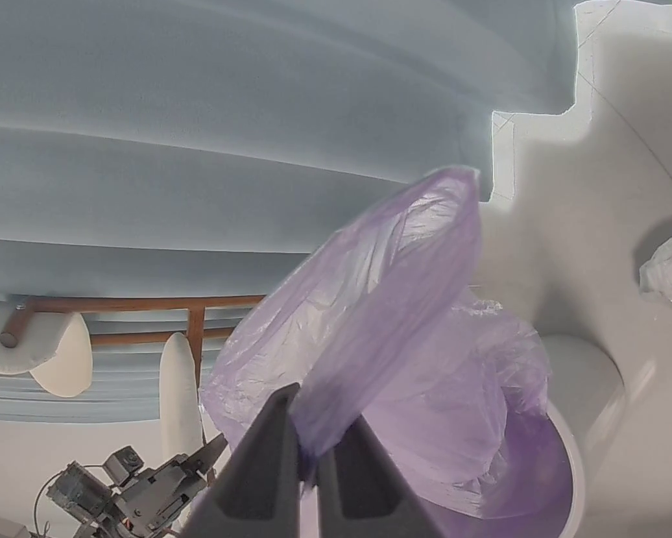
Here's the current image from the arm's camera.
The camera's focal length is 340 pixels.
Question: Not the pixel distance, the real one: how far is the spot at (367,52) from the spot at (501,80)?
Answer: About 15.1 centimeters

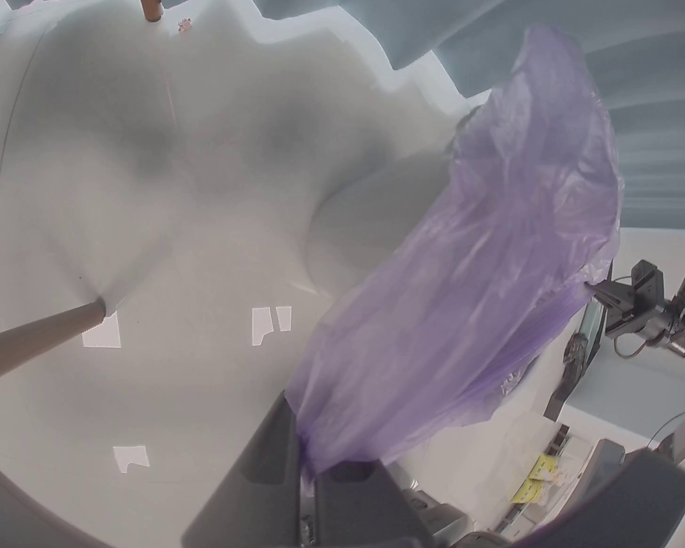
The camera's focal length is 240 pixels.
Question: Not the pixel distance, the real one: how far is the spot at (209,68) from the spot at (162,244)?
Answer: About 24.9 centimeters

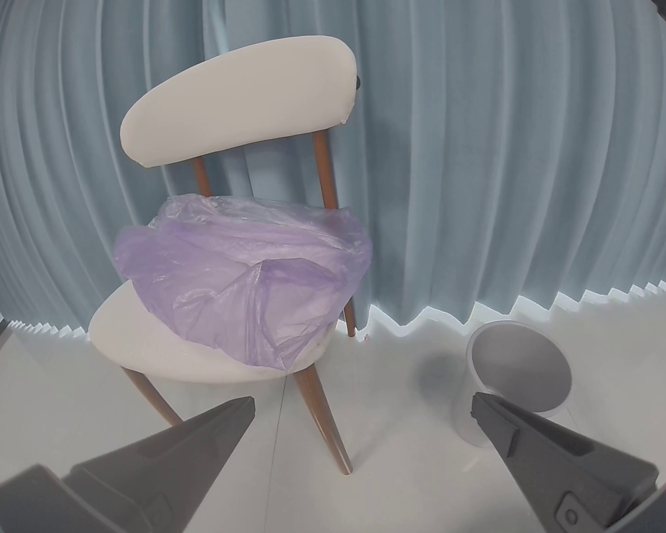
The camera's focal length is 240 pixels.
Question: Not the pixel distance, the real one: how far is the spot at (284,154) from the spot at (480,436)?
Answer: About 80.2 centimeters

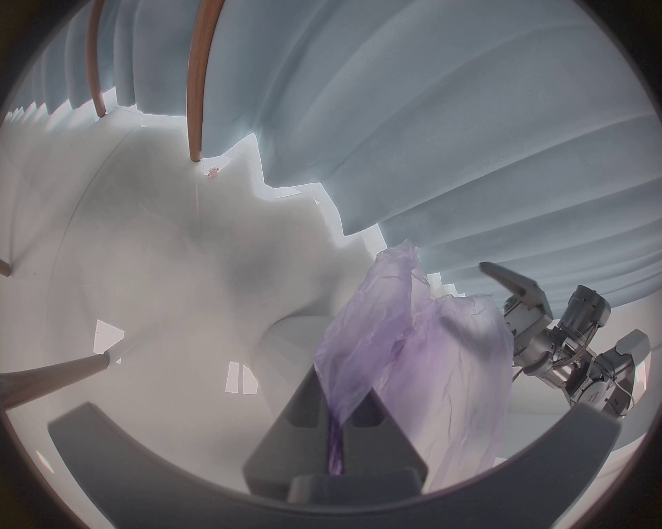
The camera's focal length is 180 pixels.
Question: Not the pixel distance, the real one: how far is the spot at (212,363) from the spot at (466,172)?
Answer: About 50.3 centimeters

